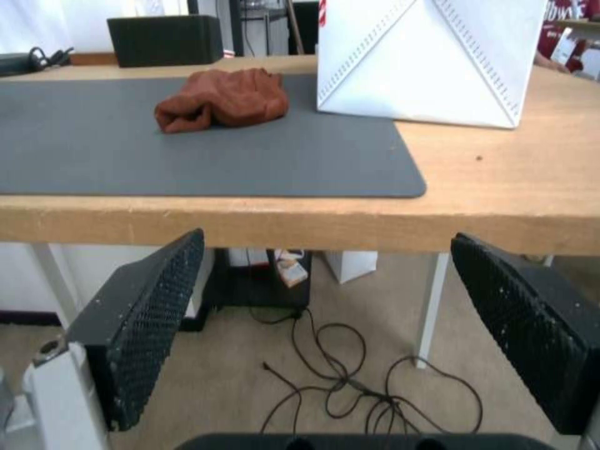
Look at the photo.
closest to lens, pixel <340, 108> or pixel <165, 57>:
Pixel <340, 108>.
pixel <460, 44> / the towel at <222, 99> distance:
9 inches.
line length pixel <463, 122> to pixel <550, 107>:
5 inches.
